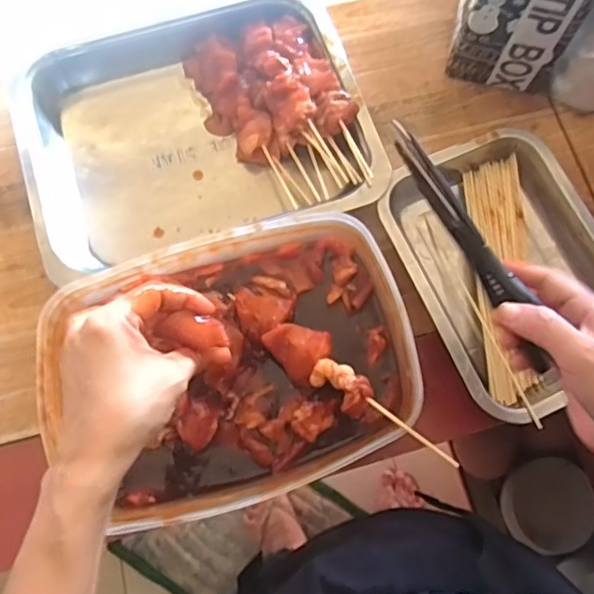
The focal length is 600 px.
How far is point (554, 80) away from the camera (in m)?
0.614

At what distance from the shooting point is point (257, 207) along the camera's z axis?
609 millimetres

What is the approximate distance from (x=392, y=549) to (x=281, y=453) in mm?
111

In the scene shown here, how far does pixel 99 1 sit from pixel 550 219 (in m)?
1.104

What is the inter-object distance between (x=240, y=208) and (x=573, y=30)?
1.189 feet

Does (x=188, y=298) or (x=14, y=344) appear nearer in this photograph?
(x=188, y=298)

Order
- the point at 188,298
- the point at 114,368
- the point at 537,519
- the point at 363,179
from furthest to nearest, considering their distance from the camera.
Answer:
the point at 537,519 > the point at 363,179 > the point at 188,298 > the point at 114,368

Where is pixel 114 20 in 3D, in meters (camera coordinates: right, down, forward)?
(-0.403, -0.612, 1.264)

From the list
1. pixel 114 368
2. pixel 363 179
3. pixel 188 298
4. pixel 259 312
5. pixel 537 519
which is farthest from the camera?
pixel 537 519

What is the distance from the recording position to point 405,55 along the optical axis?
639 mm

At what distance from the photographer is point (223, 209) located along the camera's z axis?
1.987 ft

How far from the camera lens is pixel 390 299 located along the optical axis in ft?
1.618

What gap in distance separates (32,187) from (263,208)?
0.219m

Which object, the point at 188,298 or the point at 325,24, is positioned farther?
the point at 325,24

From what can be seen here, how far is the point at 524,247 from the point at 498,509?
70.5 centimetres

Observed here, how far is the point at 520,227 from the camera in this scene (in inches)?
23.07

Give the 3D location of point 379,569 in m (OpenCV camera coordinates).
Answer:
(0.054, 0.173, 0.406)

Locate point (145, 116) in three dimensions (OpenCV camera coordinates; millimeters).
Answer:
(-163, -196, 628)

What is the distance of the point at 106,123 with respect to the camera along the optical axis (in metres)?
0.622

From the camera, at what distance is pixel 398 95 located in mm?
626

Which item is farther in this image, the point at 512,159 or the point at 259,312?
the point at 512,159

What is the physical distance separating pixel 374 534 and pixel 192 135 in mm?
418

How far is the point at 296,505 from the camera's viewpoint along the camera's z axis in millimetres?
1284
